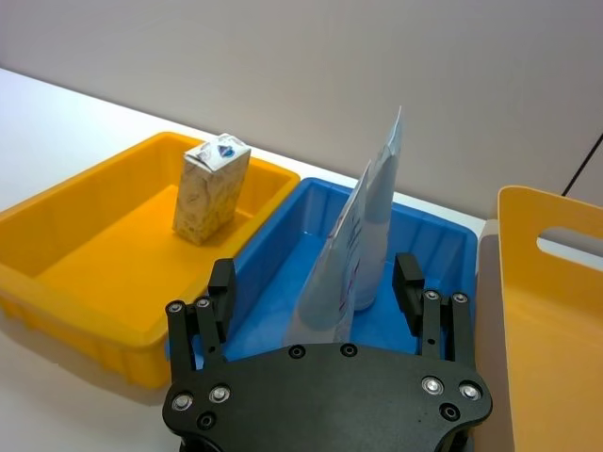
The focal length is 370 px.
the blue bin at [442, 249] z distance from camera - 36.3 centimetres
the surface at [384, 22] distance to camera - 42.2 centimetres
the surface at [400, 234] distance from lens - 37.3 centimetres
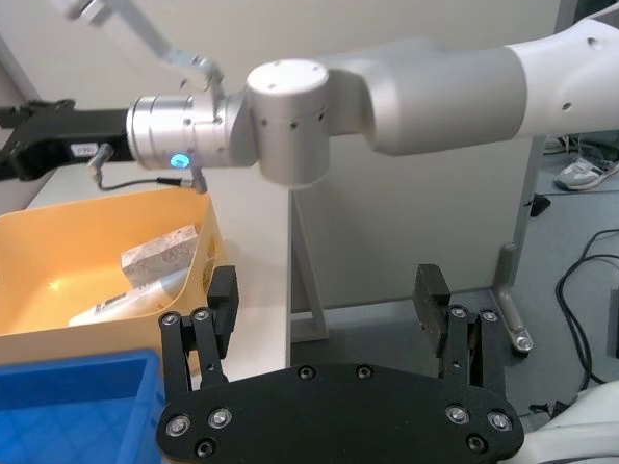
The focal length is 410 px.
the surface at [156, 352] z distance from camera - 35.8 centimetres
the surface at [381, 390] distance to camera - 11.5 centimetres
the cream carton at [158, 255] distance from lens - 42.8 centimetres
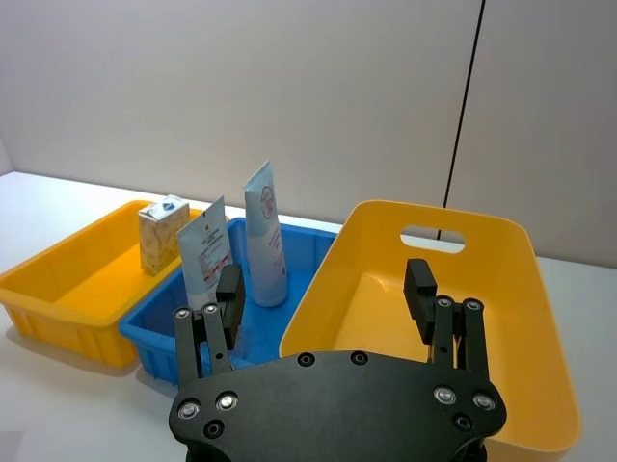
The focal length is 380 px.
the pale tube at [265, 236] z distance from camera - 42.4 centimetres
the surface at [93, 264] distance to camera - 52.1 centimetres
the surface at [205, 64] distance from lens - 60.8 centimetres
